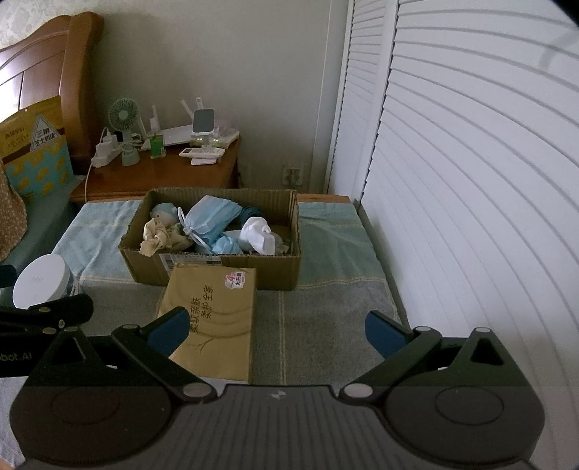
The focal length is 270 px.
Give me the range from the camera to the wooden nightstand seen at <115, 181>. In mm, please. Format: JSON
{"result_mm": 649}
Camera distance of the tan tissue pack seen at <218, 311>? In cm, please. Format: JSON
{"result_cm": 24.4}
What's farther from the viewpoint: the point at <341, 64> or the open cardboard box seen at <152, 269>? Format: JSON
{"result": "point at <341, 64>"}
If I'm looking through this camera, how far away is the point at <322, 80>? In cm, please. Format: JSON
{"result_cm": 83.4}
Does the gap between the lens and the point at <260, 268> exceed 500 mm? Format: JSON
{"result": false}
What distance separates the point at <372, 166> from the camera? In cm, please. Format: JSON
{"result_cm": 47.9}
